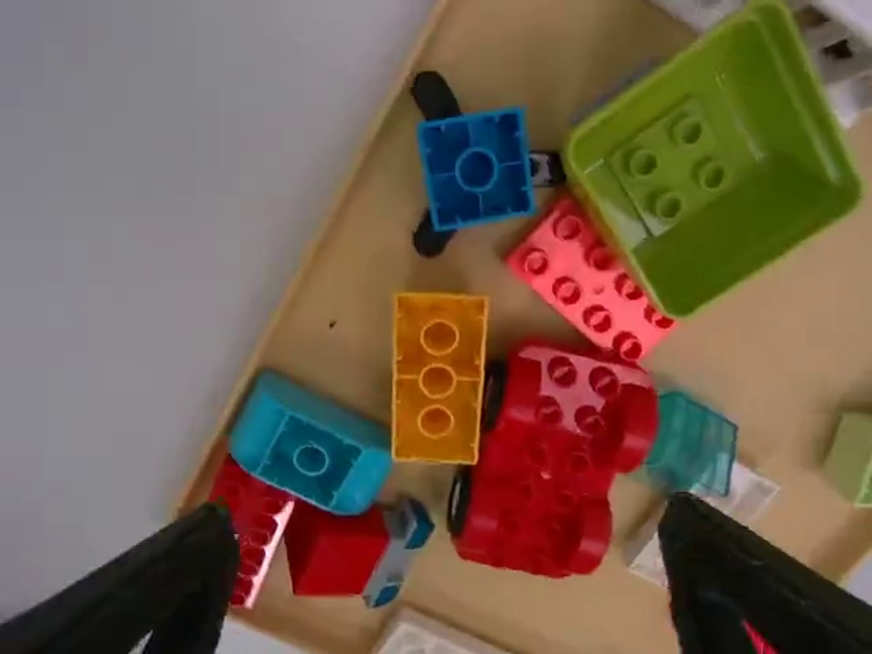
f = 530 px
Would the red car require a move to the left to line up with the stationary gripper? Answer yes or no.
yes
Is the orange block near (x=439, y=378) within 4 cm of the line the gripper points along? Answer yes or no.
yes
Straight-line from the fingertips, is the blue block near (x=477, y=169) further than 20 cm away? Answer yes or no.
no
